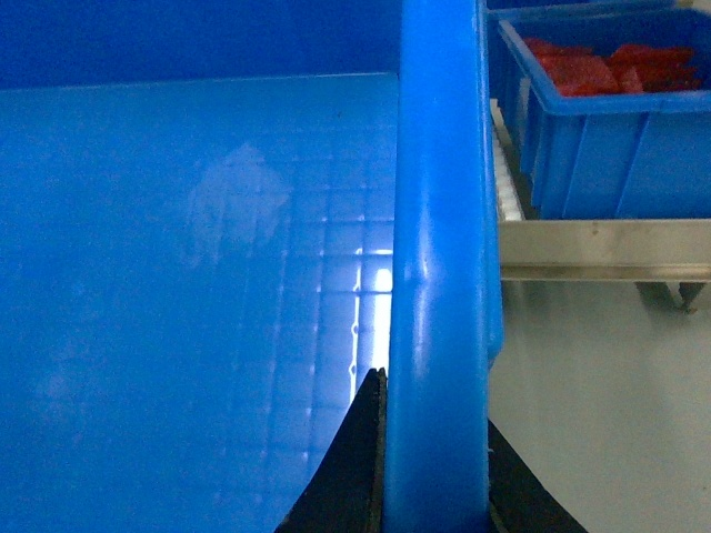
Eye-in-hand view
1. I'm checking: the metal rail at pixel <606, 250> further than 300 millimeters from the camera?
Yes
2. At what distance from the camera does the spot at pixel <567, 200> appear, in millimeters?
593 millimeters
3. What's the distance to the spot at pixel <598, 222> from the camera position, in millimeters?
602 millimeters
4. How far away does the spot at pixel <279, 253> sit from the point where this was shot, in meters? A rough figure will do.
0.26 meters
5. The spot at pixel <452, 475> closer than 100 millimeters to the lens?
Yes
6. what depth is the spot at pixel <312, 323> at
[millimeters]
240 millimeters
